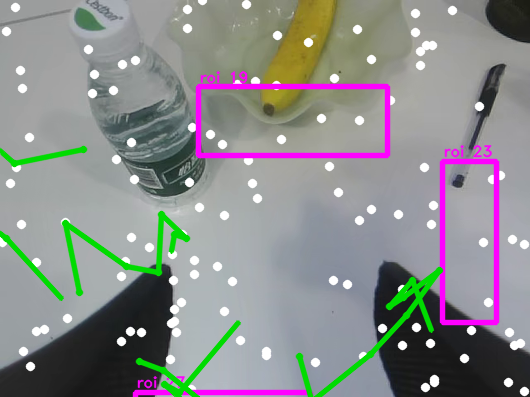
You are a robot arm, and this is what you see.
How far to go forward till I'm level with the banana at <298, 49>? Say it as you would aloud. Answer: Thirty centimetres.
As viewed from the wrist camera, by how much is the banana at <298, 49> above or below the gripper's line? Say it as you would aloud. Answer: Five centimetres up.
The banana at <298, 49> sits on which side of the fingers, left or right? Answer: Right.
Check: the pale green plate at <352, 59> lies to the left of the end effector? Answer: Nope.
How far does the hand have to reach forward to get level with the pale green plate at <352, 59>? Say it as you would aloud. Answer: Thirty-three centimetres.
